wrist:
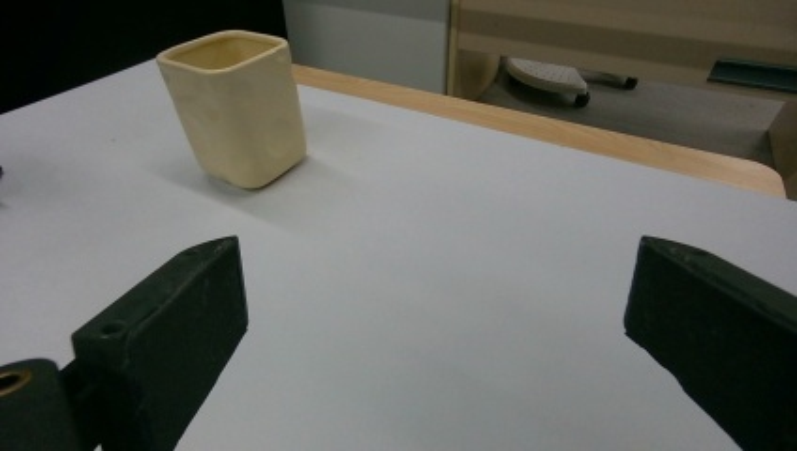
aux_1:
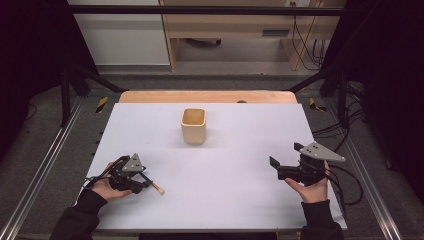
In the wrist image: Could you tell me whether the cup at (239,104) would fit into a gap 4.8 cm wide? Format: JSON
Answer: {"answer": false}
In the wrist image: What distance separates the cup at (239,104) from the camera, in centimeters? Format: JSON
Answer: {"answer_cm": 30.3}
